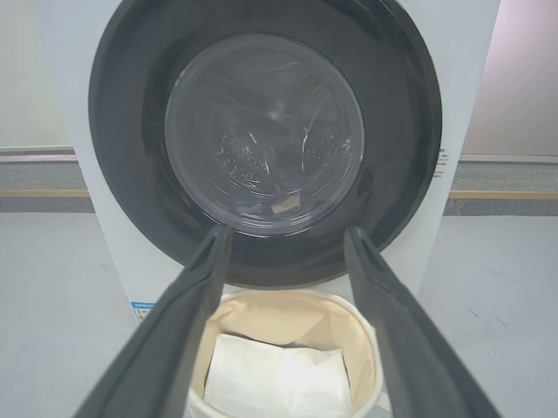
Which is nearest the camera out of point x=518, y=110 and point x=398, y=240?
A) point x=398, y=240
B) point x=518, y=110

A)

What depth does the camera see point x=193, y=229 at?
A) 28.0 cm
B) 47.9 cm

B)

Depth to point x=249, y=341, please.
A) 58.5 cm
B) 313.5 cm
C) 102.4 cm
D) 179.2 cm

A)

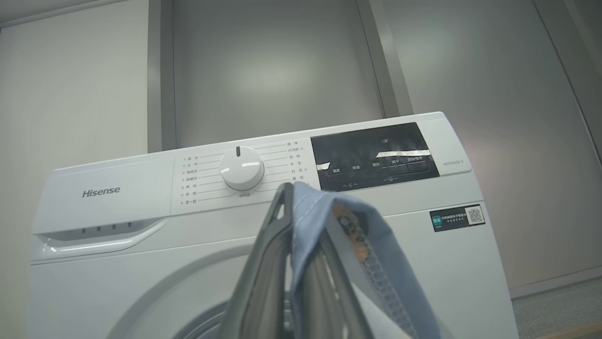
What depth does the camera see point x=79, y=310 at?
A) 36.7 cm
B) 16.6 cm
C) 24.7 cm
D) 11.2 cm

C)

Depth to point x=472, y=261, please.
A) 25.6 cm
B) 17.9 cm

A)

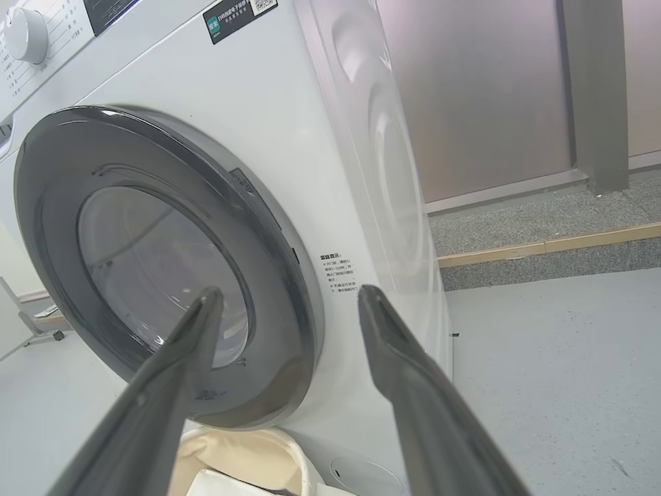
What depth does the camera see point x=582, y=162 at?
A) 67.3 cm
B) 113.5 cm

B)

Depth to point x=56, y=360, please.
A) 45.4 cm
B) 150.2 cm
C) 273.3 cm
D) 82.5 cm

B)

